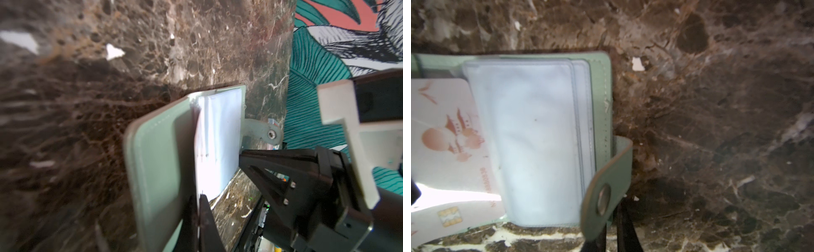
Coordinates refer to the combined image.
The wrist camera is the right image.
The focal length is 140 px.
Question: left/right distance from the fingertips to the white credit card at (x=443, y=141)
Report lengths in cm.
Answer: left 9.3 cm

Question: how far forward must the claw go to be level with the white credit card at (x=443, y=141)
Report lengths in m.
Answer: 0.008 m

